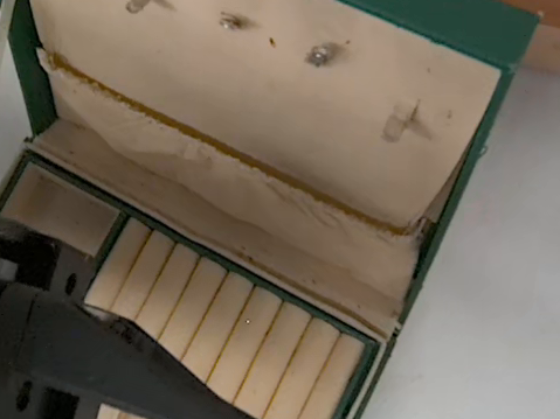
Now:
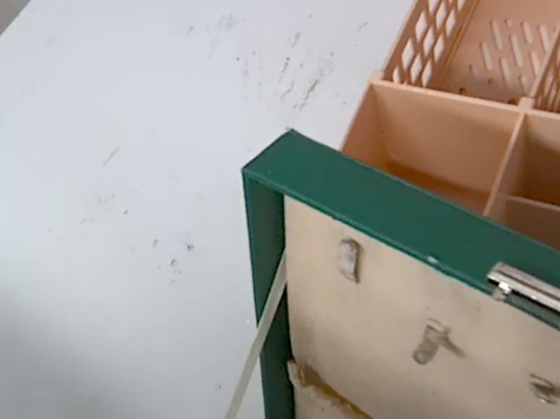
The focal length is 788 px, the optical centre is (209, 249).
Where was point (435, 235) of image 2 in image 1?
out of view
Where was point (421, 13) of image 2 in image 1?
out of view
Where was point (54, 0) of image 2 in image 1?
out of view
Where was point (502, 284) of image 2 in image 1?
out of view
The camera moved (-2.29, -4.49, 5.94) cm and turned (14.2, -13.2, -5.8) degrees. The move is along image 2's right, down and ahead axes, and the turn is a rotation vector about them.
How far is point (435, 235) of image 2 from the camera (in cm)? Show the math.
Same point in image 1: out of view, so can't triangulate
Depth ~ 25.4 cm
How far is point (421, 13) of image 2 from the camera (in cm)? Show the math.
Same point in image 1: out of view, so can't triangulate
Depth ~ 46.6 cm
